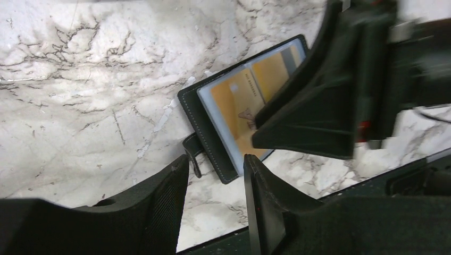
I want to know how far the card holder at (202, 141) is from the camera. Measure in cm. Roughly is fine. 22 cm.
